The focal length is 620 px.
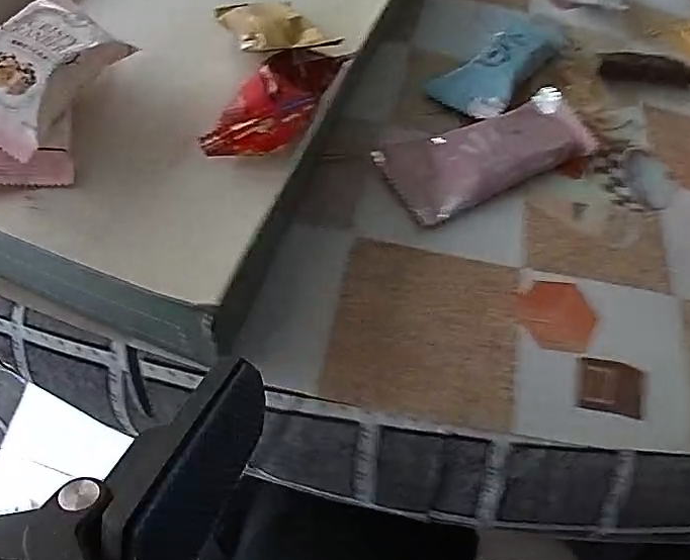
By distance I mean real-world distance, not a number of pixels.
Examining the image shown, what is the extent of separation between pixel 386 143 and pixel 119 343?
0.448ft

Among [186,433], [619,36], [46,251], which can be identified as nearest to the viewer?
[186,433]

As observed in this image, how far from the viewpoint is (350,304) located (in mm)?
208

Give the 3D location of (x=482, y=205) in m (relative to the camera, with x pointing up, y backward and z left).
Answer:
(0.029, -0.239, -0.054)

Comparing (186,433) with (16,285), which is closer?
(186,433)

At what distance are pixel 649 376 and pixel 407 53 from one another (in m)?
0.196

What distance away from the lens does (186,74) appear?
0.866 feet

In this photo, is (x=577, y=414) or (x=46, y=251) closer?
(x=46, y=251)

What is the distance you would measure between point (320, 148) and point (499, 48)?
0.117m

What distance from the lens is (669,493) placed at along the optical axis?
183 millimetres

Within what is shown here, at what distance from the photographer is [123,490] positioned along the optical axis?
8.1 cm

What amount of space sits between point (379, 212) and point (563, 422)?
0.333 feet

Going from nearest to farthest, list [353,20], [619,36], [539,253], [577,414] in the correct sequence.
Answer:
[577,414]
[539,253]
[353,20]
[619,36]

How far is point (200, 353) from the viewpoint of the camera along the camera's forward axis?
18.0 cm

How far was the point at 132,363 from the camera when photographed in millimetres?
189

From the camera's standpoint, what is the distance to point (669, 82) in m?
0.305

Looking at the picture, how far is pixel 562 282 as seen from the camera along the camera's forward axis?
0.716 ft

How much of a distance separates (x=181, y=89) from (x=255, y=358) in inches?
5.10

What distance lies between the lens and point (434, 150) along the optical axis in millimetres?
248

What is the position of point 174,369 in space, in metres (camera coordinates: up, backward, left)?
(-0.028, -0.187, 0.053)

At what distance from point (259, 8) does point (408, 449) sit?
0.203m

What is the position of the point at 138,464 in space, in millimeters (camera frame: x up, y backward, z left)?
(-28, -87, 32)

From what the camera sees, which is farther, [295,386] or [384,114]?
[384,114]
